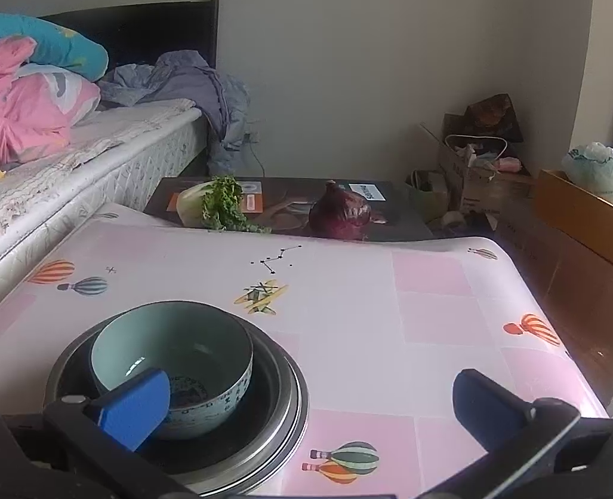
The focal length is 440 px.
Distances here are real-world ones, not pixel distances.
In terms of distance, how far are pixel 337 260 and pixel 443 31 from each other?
1613 millimetres

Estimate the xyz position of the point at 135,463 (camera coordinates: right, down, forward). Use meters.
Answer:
(-0.029, 0.035, 0.064)

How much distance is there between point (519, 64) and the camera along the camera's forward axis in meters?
1.668

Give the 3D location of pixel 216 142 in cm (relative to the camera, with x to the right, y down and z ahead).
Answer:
(-37.8, -45.5, 183.9)

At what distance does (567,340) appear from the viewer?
959mm

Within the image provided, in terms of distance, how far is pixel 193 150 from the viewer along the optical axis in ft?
5.476

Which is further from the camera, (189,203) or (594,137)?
(594,137)

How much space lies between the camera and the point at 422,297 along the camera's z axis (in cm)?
51.8

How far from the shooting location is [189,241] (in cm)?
60.5

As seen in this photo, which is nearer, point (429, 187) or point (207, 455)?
point (207, 455)

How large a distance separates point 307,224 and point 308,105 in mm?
1263

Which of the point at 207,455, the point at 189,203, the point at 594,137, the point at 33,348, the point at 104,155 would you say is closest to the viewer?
the point at 207,455

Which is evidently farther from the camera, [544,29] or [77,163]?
[544,29]

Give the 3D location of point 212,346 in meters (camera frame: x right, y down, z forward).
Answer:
(-0.073, 0.074, 0.334)

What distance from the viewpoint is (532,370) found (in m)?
0.401

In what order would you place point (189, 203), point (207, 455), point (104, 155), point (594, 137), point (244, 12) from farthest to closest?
point (244, 12)
point (594, 137)
point (104, 155)
point (189, 203)
point (207, 455)

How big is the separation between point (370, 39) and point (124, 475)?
1995mm

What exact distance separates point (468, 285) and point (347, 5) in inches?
63.32

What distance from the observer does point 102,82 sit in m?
1.391

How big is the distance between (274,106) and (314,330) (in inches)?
65.53

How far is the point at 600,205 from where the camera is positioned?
860 mm

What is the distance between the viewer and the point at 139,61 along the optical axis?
1786mm

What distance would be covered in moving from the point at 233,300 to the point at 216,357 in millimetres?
157
